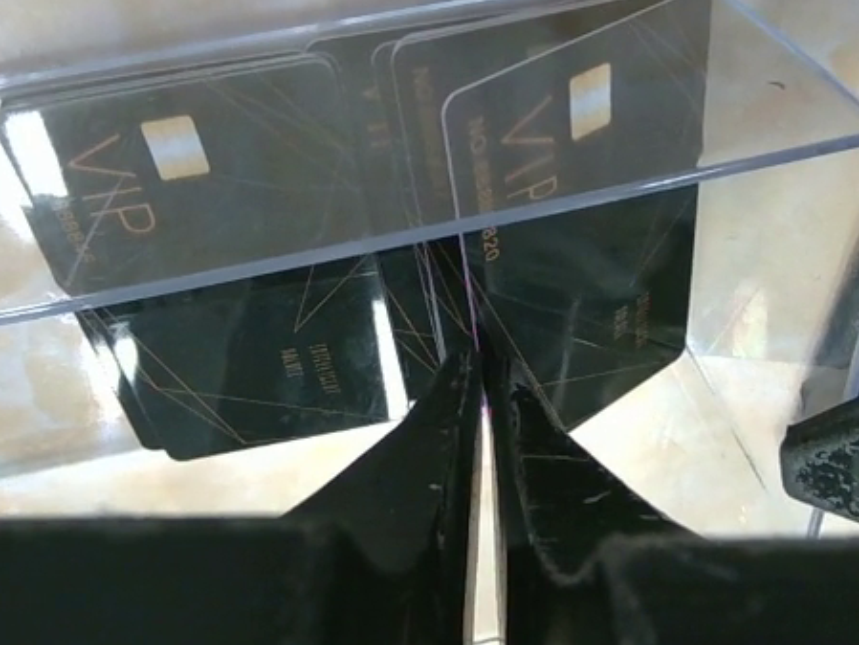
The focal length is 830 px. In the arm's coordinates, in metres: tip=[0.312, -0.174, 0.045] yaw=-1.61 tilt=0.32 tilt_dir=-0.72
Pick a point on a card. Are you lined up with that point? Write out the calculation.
Card: pixel (190, 175)
Where the gripper would land: (451, 277)
Error right in the picture ≈ -0.047 m
Error up in the picture ≈ 0.033 m
Picture right, in the arm's axes = (cos(yaw), sin(yaw)) = (cos(-1.61), sin(-1.61)) = (-0.039, -0.999)
Picture up, in the arm's axes = (-sin(yaw), cos(yaw)) = (0.999, -0.039)
Move = error right * picture right + error up * picture up = -0.047 * (-0.039, -0.999) + 0.033 * (0.999, -0.039) = (0.035, 0.046) m
Target = tip + move = (0.312, -0.174) + (0.035, 0.046) = (0.347, -0.128) m
Length of the move = sqrt(0.035^2 + 0.046^2) = 0.058 m
Lined up (within 0.02 m)? 0.058 >= 0.02, so no
